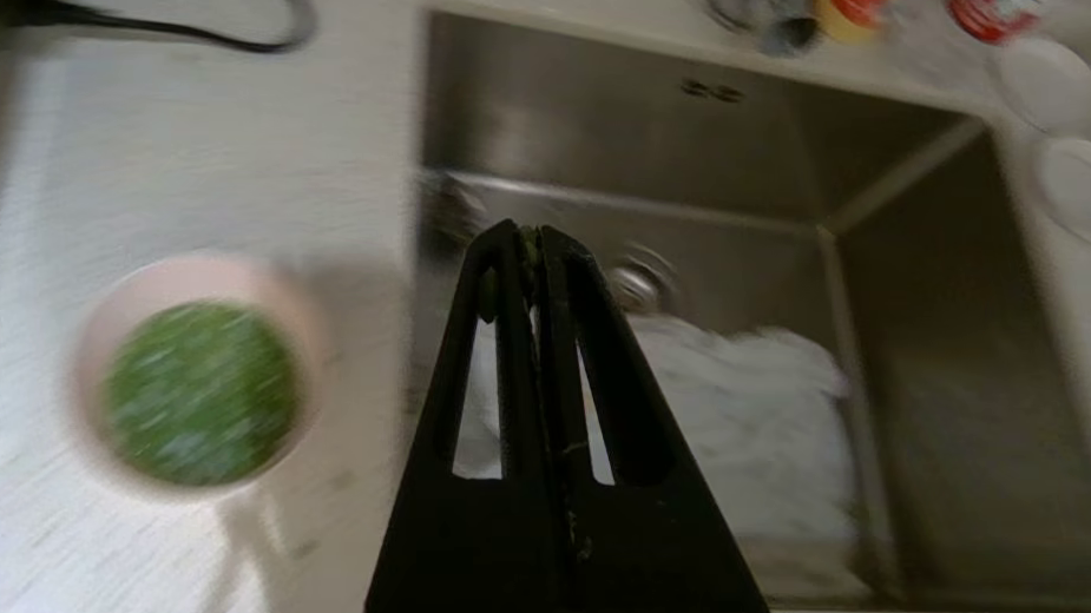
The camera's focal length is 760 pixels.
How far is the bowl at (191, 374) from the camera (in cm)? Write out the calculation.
True size: about 12.1 cm
Opposite edges: (74, 374), (326, 374)
Size in pixels = 326 - 74 = 252 px
Depth = focal length * true size / size in pixels = 760 * 12.1 / 252 = 36.5 cm
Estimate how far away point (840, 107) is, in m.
0.63
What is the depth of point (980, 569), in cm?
61.5
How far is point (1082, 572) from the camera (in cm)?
53.4
